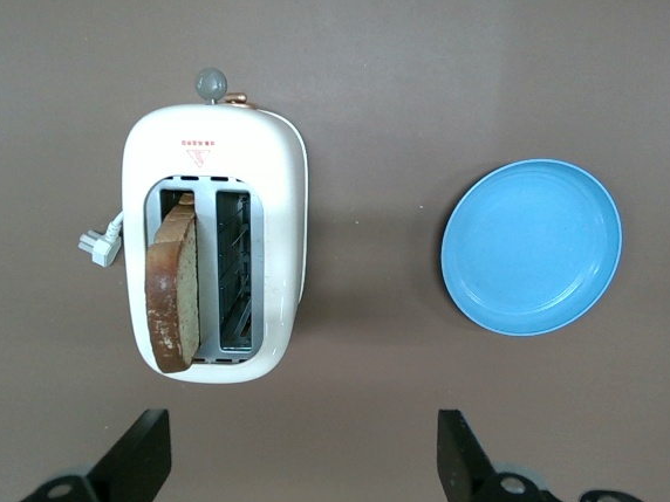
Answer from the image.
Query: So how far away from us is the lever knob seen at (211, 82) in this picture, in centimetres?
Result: About 33.4cm
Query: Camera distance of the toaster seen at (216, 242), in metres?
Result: About 0.346m
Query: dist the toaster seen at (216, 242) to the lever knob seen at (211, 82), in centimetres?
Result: About 12.0cm
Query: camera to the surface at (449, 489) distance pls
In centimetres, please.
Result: About 13.4cm
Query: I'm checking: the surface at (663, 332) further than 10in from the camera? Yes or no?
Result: Yes
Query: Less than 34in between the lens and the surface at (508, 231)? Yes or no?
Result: Yes
